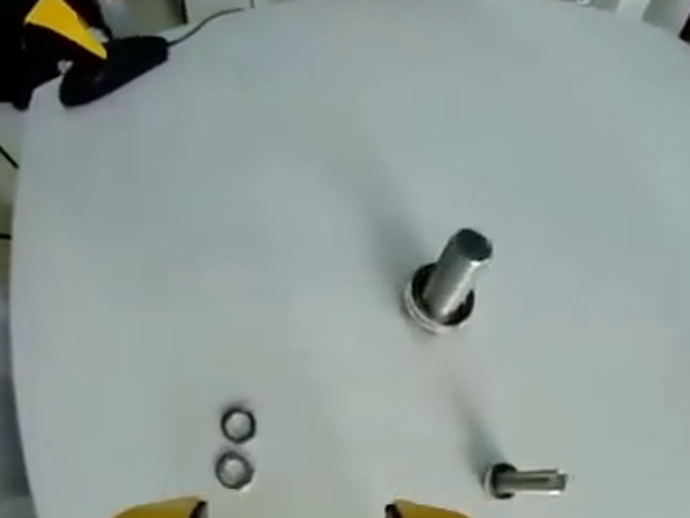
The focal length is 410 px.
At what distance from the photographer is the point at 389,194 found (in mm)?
258

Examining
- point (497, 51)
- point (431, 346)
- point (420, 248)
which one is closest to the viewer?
point (431, 346)

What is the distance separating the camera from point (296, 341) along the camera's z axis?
0.207 metres

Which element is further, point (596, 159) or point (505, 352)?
point (596, 159)

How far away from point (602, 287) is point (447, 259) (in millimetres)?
149

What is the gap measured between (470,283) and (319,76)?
22.8 centimetres

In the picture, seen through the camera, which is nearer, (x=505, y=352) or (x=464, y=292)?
(x=464, y=292)

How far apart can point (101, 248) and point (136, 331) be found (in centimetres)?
6.8

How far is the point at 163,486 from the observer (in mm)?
165

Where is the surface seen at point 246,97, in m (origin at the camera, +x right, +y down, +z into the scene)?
(-0.072, -0.130, 0.302)

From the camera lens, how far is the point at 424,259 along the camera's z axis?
23.6 centimetres

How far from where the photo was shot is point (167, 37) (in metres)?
0.356

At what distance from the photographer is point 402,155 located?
0.276m

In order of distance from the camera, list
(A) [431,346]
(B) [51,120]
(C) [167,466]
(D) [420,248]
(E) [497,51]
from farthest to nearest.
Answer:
(E) [497,51] → (B) [51,120] → (D) [420,248] → (A) [431,346] → (C) [167,466]

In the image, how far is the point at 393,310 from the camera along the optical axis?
0.219 meters

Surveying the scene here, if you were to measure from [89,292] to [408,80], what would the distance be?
290mm

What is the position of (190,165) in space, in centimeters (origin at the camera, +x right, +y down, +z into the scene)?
(-10.3, -6.8, 26.4)

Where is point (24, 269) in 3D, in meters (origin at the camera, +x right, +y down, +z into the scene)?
(-0.219, -0.002, 0.221)

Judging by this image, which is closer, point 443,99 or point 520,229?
point 520,229

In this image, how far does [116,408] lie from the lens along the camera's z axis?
0.182m

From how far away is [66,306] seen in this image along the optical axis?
0.687ft

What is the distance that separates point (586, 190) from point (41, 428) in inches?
15.99

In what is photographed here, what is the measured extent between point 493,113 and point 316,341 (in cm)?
24.0
